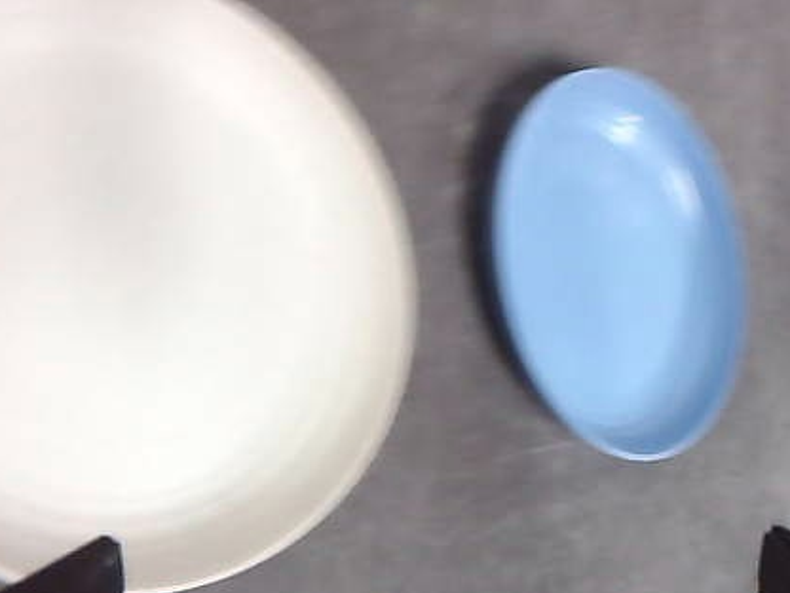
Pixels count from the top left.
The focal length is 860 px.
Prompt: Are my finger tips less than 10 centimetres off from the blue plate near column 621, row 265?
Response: No.

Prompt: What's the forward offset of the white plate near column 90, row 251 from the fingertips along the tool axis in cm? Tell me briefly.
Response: 17.3 centimetres.

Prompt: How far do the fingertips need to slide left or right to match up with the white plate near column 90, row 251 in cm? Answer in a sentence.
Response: It's 11.8 centimetres to the left.

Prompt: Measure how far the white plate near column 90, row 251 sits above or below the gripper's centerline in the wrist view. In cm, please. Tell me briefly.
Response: 0.1 centimetres up relative to the gripper axis.

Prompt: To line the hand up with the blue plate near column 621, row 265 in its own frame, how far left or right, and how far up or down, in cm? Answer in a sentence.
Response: It's 9.4 centimetres to the right and 4.9 centimetres down.

